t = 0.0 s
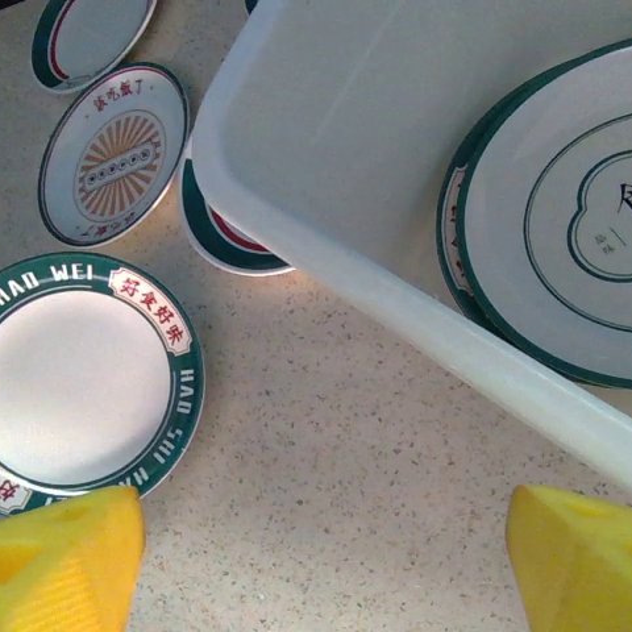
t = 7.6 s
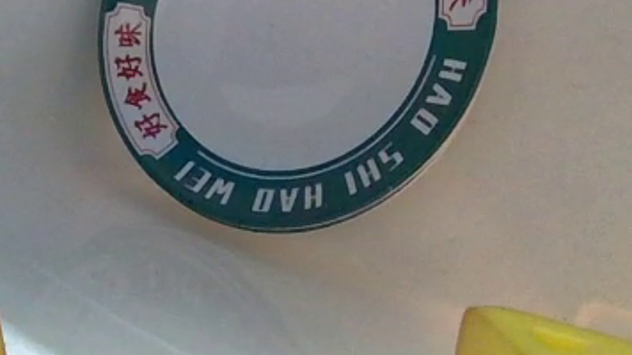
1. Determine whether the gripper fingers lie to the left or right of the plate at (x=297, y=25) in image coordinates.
left
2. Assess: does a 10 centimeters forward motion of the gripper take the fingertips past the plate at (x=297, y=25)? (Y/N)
N
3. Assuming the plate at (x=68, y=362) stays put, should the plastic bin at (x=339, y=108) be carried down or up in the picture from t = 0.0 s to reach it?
down
